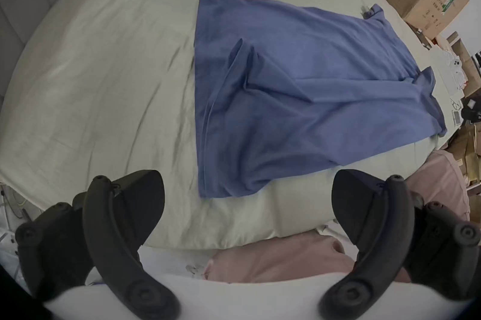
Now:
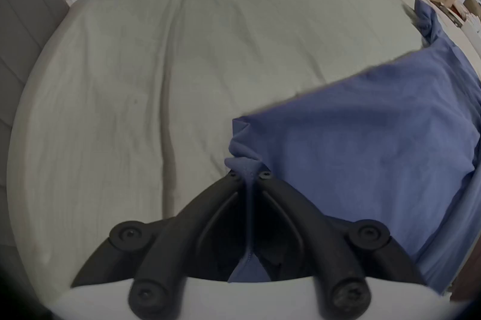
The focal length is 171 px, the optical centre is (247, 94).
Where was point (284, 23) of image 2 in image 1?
out of view
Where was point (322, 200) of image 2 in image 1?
[267, 28]
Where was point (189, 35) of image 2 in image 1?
out of view
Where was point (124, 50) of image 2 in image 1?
out of view
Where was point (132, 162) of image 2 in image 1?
[192, 4]
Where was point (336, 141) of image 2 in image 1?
[278, 18]
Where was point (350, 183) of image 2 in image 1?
[280, 29]
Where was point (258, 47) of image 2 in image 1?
out of view
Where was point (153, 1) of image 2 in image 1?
out of view
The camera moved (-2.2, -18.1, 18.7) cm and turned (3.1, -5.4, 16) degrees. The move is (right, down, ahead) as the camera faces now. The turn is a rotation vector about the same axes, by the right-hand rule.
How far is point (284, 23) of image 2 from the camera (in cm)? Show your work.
Same point in image 1: out of view, so can't triangulate
Depth ≈ 19.0 cm
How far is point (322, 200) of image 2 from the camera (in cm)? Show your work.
Same point in image 1: (267, 28)
Lens distortion: too large to triangulate
Depth ≈ 9.6 cm
